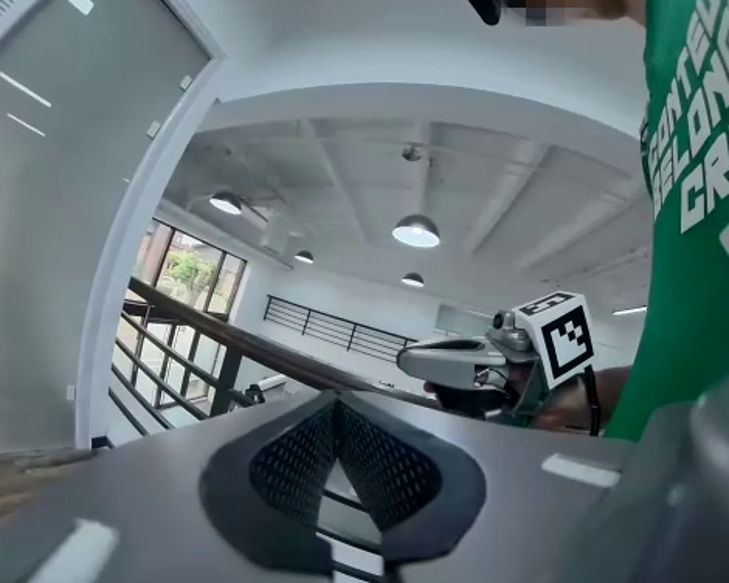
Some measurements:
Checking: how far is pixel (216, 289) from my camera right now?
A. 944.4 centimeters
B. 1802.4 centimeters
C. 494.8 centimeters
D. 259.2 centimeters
C.
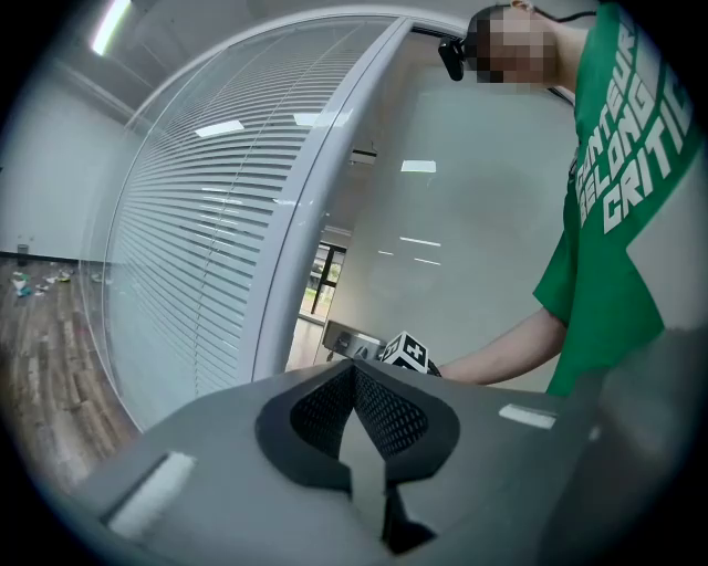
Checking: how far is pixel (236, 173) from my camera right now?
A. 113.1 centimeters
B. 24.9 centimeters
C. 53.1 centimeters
B.
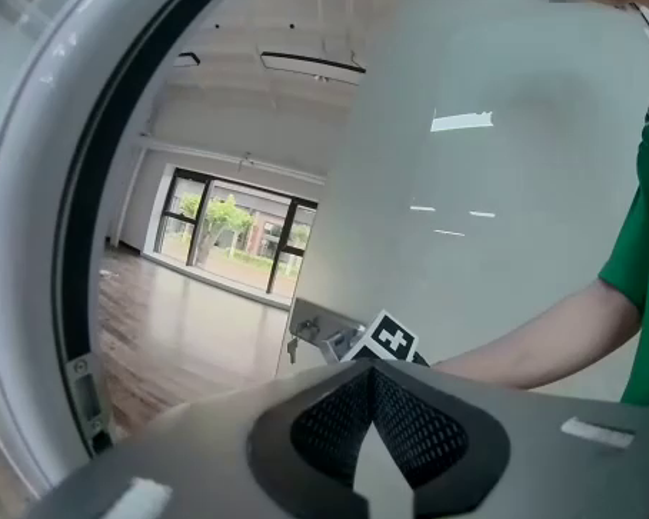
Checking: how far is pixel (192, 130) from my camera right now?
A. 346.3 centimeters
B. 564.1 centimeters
A.
